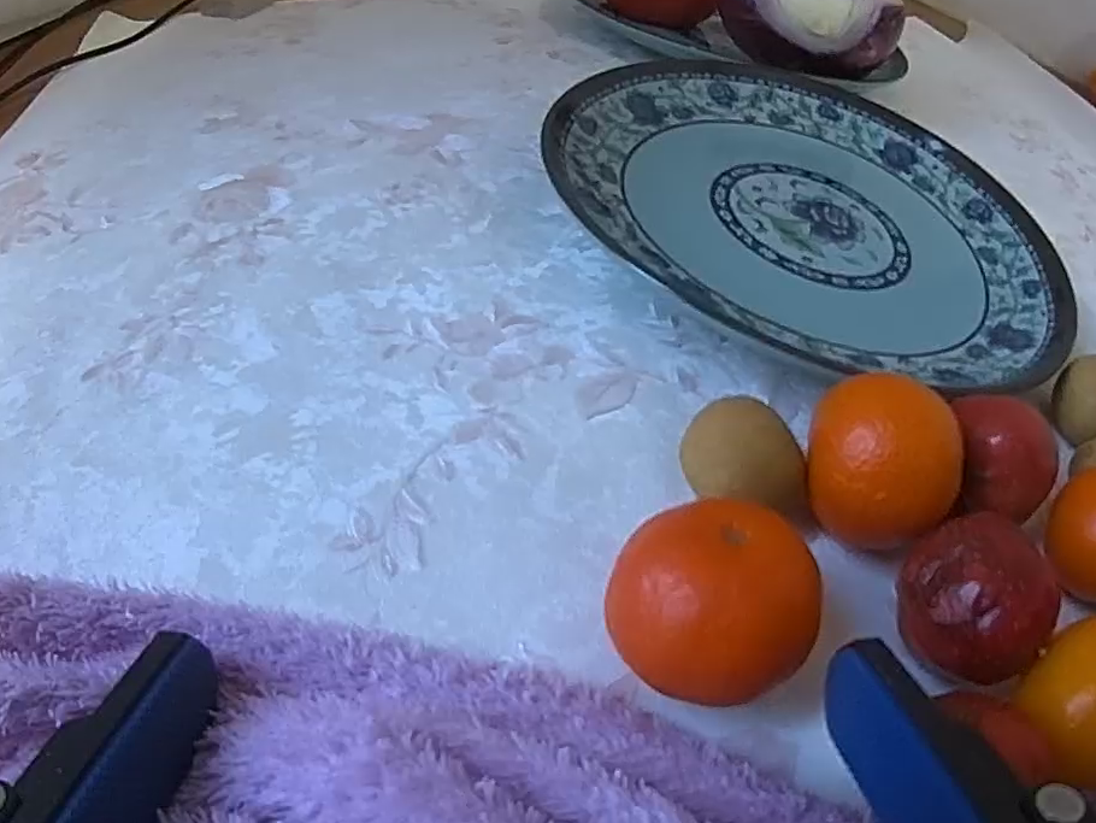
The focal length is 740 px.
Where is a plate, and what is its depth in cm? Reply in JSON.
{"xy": [797, 211], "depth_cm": 21.4}
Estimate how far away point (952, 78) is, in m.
0.336
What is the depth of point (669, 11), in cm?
30.3
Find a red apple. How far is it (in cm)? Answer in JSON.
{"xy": [1012, 462], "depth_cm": 12.6}
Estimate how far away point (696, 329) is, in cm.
18.0
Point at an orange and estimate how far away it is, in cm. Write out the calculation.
Location: (717, 587)
Endpoints: (689, 702), (740, 500)
Apparent size = sqrt((740 - 689)**2 + (702 - 500)**2) = 208 px
True size ~ 3.2 cm
Depth = focal length * true size / apparent size = 740 * 3.2 / 208 = 11.4 cm
